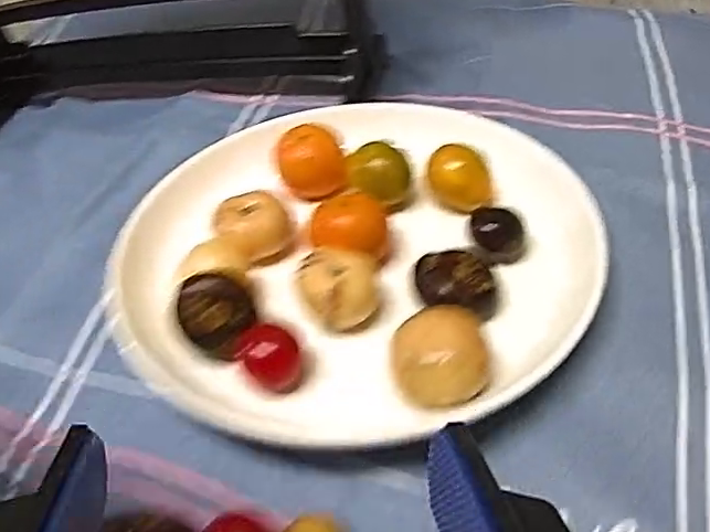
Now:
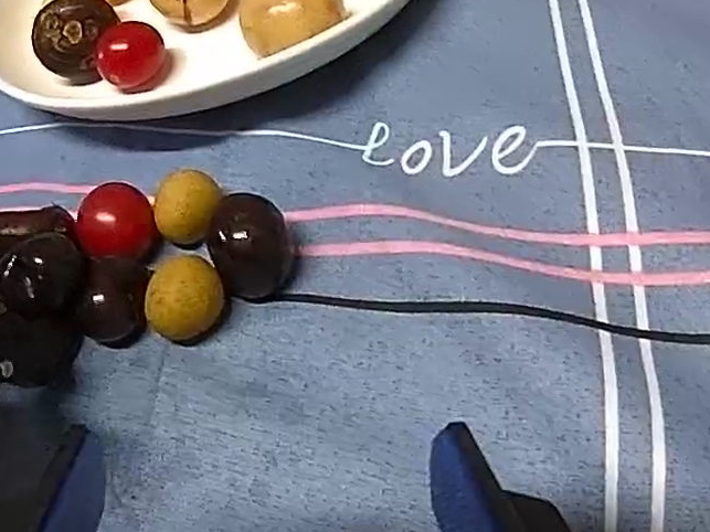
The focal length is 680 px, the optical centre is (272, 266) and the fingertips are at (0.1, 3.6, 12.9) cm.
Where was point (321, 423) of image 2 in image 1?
out of view
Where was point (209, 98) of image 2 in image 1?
[348, 441]
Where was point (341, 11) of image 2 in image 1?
[489, 367]
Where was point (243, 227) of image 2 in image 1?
out of view
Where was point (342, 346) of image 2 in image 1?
out of view
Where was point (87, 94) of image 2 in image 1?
[220, 385]
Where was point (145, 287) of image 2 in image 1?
out of view
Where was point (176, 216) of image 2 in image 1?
out of view
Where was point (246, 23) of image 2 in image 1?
[396, 361]
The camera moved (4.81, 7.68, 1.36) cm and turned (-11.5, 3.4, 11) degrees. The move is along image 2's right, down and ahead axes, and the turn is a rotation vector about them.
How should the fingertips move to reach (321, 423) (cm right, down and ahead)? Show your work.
Same point in image 1: out of view, so can't triangulate
Depth ≈ 20.0 cm
Right of the camera = (x - centre x) × depth / focal length = (321 - 272) × 20.0 / 680 = 1.4 cm
Down from the camera = (y - centre y) × depth / focal length = (423 - 266) × 20.0 / 680 = 4.6 cm
From the fingertips = (right, down, depth) - fingertips = (1.4, 4.6, 20.0) - (0.1, 3.6, 12.9) = (1.3, 1.0, 7.1) cm
Is that point where the fingertips would close? no
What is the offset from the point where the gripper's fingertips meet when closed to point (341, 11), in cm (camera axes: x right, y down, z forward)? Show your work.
Same point in image 1: (489, 367)
Lens distortion: too large to triangulate
Depth ≈ 27.0 cm
Right of the camera ≈ 2.9 cm
Down from the camera ≈ -10.7 cm
From the fingertips = (right, down, depth) - fingertips = (2.9, -10.7, 27.0) - (0.1, 3.6, 12.9) = (2.8, -14.3, 14.1) cm
Is that point where the fingertips would close? no
